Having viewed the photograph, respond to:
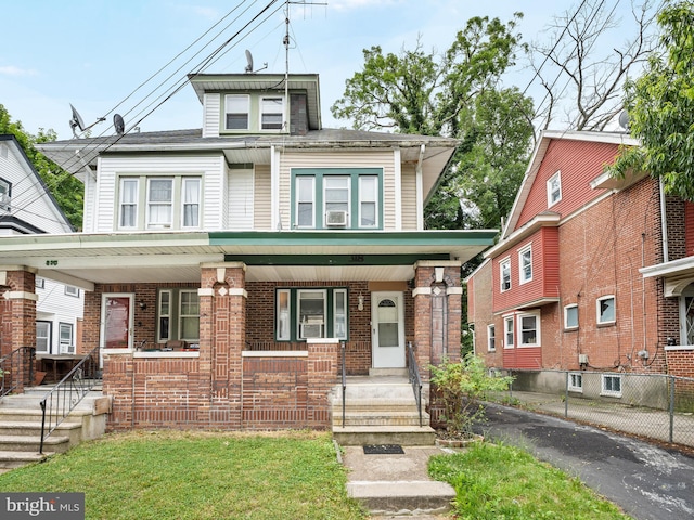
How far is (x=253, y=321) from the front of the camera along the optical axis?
12.8 metres

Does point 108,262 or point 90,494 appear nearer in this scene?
point 90,494

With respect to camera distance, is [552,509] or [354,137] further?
[354,137]

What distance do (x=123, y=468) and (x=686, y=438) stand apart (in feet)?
29.4

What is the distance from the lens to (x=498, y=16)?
29.3 m

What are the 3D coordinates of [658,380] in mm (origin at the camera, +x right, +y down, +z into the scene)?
(7370, 2858, 12406)

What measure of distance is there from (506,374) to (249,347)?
1314 cm

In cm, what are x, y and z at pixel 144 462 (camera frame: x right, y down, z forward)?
(-280, 280, 727)

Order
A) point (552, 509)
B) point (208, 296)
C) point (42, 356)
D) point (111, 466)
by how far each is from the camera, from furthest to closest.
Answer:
point (42, 356) → point (208, 296) → point (111, 466) → point (552, 509)

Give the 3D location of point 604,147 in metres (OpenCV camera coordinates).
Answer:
(7.93, -3.46, 16.16)

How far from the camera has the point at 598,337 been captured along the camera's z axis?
627 inches

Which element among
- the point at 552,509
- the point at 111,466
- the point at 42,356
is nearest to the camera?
the point at 552,509

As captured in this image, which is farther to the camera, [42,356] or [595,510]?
[42,356]

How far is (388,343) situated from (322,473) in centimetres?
624

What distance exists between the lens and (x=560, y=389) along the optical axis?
1777 cm

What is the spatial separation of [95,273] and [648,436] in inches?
464

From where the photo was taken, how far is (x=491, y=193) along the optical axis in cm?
2512

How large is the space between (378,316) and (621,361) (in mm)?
7140

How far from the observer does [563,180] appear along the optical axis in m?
18.7

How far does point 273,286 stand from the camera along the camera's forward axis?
510 inches

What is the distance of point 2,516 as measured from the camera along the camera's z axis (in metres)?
5.63

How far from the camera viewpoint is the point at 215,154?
1284 centimetres

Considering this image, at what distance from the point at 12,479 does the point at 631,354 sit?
13986 mm
